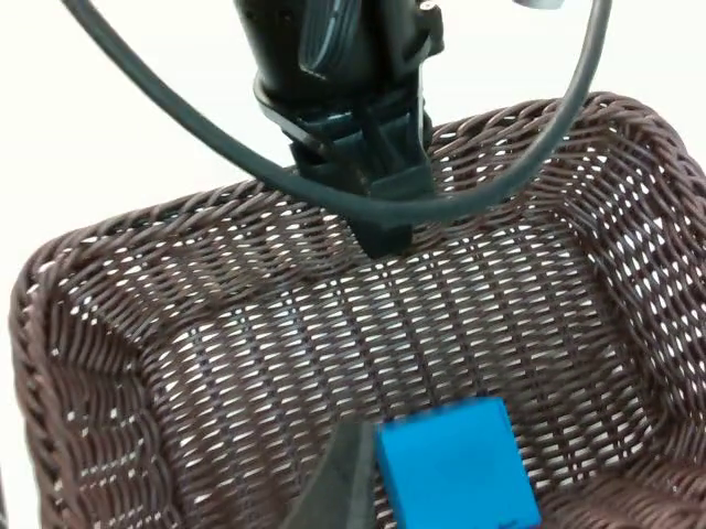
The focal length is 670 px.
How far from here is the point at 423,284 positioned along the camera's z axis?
1.302 ft

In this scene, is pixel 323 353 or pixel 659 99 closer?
pixel 323 353

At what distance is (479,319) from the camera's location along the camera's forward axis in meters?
0.391

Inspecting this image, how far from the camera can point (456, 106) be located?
0.504 m

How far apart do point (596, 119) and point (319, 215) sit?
0.475ft

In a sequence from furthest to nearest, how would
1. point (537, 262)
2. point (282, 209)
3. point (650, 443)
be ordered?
point (537, 262), point (650, 443), point (282, 209)

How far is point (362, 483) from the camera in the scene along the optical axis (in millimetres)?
91

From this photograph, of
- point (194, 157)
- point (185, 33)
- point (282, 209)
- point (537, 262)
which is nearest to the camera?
point (282, 209)

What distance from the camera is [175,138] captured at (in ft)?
1.582

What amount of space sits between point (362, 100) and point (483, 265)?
198 mm

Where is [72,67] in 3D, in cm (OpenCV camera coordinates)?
(-20.7, -16.0, 50.3)

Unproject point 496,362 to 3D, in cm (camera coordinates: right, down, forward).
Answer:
(8.2, 4.4, 38.1)

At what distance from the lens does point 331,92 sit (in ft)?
0.727

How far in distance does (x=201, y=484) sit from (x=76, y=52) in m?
0.347

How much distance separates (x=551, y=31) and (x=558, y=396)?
313mm

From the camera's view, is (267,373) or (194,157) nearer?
(267,373)

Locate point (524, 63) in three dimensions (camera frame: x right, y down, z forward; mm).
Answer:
(133, -171, 524)

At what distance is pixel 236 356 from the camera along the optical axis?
37.2cm

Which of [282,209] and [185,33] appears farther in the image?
[185,33]

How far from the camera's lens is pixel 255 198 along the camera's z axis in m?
0.317

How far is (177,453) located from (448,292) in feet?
0.573

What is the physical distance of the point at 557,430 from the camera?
368 mm

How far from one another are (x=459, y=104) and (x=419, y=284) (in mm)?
178
